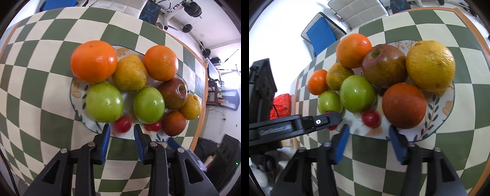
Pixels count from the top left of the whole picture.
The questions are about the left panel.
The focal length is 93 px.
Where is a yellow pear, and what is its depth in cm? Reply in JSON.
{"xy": [130, 72], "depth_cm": 11.7}
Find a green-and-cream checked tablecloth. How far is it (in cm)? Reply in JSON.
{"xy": [45, 93], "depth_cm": 13.5}
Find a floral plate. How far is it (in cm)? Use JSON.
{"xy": [77, 92], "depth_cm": 13.2}
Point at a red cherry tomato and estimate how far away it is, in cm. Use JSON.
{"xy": [122, 124], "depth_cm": 14.4}
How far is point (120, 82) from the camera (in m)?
0.127
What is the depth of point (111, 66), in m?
0.104
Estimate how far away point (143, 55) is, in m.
0.154
